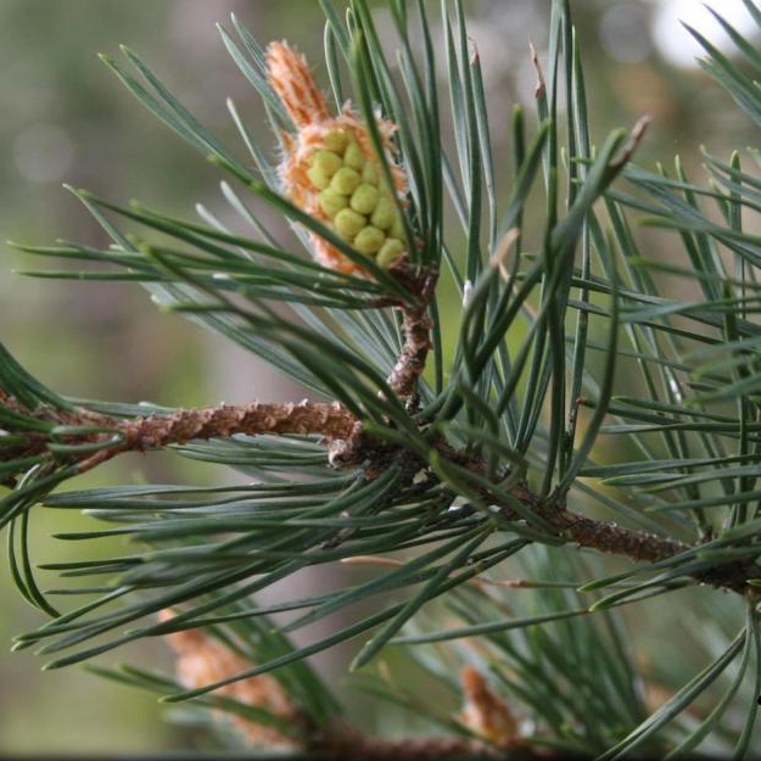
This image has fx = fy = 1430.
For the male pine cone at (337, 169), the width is 1.4 centimeters.
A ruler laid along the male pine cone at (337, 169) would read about 3.0 centimeters.
